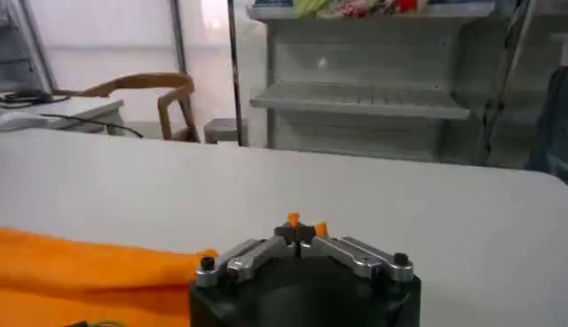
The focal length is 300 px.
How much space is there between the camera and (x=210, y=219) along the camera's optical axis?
1.317 feet

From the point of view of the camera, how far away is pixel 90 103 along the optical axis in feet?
3.375

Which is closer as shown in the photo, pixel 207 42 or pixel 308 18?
pixel 308 18

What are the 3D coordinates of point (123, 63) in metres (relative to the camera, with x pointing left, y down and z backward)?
(1.182, -0.760, -2.104)

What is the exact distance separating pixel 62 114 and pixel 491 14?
1.459 m

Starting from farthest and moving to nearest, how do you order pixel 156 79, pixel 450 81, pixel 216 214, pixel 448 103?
pixel 156 79 > pixel 450 81 > pixel 448 103 > pixel 216 214

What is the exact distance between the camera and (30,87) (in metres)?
2.342

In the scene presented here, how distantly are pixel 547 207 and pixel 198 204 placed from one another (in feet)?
1.657

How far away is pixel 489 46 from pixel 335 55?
0.662 m

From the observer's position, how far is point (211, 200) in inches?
17.48

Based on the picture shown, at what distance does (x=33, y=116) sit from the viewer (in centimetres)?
79.9

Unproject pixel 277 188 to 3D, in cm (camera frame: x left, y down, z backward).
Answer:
(1.6, 3.2, -47.6)

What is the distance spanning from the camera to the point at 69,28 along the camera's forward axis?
2099 millimetres

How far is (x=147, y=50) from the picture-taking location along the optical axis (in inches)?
79.13

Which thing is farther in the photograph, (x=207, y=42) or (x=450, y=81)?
(x=207, y=42)

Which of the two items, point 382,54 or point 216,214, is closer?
point 216,214

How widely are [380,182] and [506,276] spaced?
218 millimetres

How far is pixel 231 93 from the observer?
1969 mm

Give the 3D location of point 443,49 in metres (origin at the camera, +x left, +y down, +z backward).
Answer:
(-0.725, -0.555, -1.355)

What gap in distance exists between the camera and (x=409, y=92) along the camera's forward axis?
1.368 metres

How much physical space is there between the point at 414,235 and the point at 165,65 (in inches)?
82.58

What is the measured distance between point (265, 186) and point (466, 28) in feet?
4.309

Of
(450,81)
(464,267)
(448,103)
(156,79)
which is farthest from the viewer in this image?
(156,79)
